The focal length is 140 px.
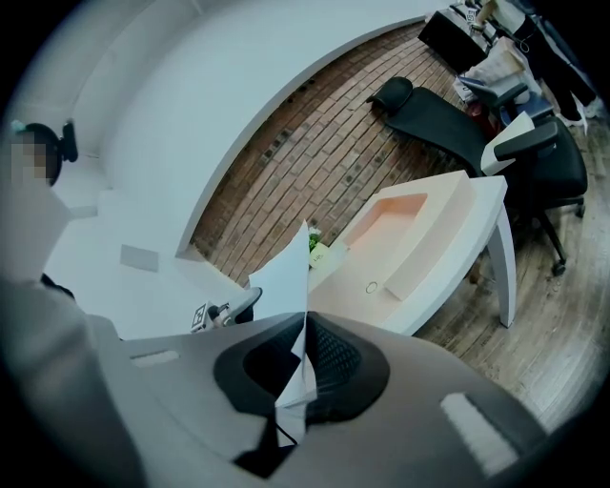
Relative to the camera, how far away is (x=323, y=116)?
2.052ft

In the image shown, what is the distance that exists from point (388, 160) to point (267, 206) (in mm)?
701

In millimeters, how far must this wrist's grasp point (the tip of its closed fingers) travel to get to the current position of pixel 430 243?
211

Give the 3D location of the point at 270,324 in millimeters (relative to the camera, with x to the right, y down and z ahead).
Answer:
(-23, 52, 81)

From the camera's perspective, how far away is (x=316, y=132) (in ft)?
2.125

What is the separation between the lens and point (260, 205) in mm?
732

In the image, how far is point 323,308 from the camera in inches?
15.50

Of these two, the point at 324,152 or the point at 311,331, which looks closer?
the point at 311,331

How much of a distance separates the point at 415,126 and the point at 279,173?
684 mm

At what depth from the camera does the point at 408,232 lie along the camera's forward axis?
20.9 cm

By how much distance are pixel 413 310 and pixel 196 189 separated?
0.866m

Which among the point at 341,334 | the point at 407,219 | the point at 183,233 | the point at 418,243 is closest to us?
the point at 341,334

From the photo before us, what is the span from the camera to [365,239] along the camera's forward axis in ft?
1.512

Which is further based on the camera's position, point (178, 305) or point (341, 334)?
point (178, 305)

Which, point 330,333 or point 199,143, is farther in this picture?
point 199,143

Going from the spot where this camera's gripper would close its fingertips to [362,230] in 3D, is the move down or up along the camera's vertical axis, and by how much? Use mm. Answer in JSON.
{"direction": "up", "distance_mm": 90}

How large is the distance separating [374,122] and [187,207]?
1.084m

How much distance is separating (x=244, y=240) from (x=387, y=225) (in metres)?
0.701

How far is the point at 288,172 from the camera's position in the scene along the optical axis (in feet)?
2.282

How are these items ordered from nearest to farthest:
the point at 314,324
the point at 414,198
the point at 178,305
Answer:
the point at 314,324 → the point at 414,198 → the point at 178,305

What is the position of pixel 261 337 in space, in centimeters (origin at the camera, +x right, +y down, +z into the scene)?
(-2.3, 5.0, 6.4)

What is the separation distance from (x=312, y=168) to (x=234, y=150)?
39.1 cm

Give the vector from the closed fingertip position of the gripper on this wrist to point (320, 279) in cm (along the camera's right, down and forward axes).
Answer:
(6.4, 10.4, 45.8)

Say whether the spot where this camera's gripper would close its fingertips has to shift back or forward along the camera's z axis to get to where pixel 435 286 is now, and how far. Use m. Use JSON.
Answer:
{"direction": "forward", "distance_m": 0.058}

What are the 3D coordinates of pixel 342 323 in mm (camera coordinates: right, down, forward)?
(23, 54, 84)

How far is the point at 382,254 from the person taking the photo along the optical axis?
0.332 metres

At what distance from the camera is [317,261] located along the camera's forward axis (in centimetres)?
67.5
